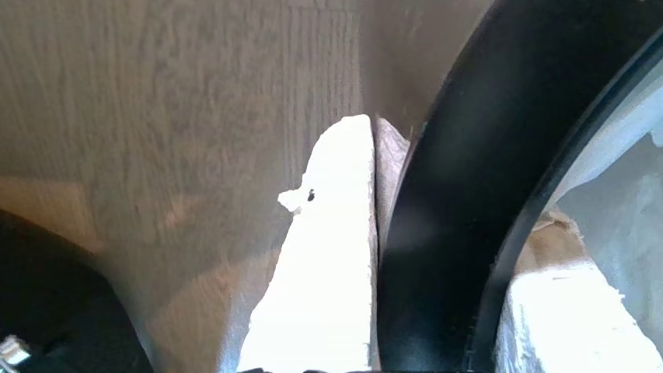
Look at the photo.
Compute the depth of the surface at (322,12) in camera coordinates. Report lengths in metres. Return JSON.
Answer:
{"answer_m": 0.504}
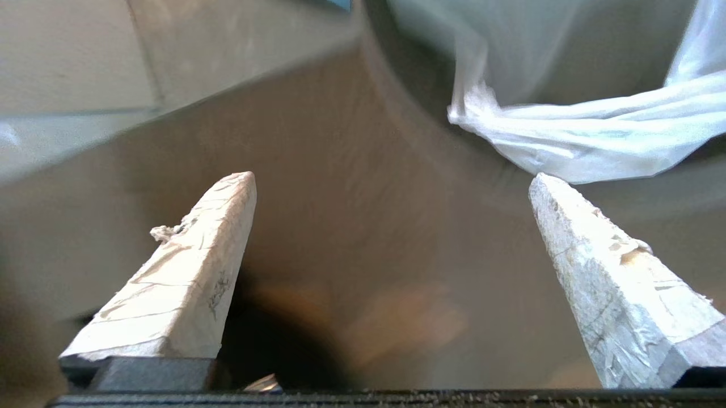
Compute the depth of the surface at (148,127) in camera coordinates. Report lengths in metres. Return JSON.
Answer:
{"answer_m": 0.766}
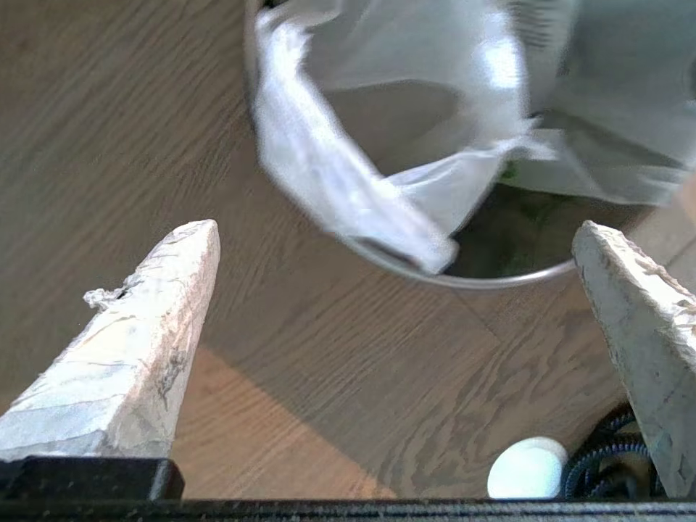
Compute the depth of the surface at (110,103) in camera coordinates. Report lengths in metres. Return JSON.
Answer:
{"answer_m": 0.450}
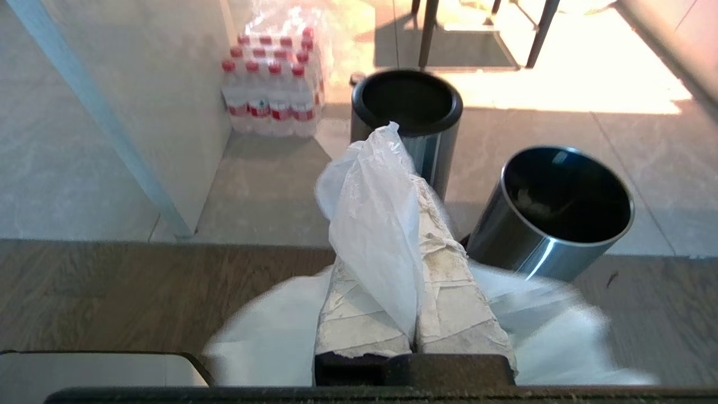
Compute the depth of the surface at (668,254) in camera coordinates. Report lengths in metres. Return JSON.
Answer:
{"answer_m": 0.881}
